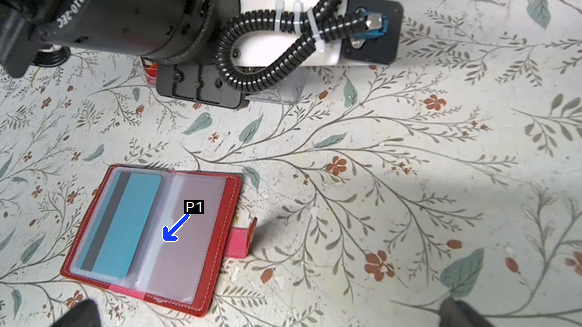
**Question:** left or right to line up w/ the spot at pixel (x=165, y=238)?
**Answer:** left

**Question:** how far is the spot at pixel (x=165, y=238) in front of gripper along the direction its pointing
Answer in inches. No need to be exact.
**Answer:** 6

